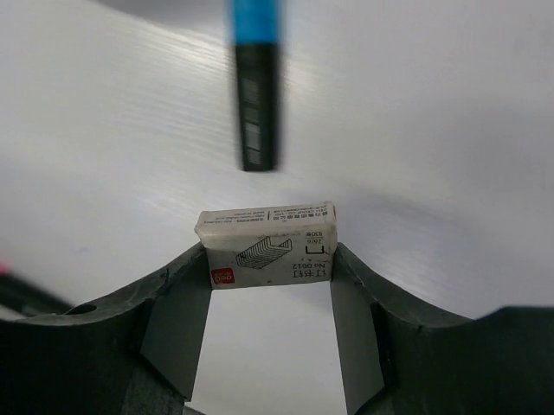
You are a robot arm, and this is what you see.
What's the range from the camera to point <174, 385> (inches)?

3.7in

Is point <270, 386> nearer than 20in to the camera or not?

Yes

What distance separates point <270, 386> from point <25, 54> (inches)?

11.5in

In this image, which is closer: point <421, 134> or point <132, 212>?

Point <421, 134>

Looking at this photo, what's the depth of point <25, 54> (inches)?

8.7in

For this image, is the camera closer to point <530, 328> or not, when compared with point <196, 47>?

Yes

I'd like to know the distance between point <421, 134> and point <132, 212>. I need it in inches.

7.7in

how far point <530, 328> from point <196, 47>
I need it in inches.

8.3in

